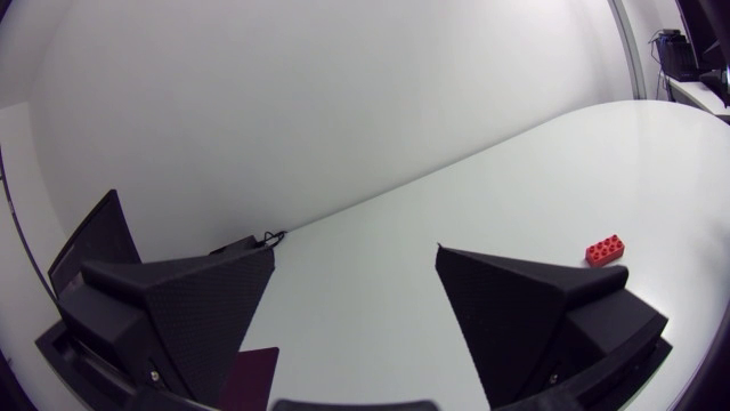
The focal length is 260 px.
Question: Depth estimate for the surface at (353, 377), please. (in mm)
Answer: approx. 288 millimetres

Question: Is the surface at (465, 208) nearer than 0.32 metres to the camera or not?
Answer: no

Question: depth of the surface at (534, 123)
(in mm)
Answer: approx. 771 millimetres

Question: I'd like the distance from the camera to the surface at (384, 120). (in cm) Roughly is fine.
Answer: approx. 78 centimetres

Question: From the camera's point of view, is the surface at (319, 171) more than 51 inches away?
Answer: no

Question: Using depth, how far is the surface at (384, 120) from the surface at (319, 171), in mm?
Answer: approx. 267 millimetres

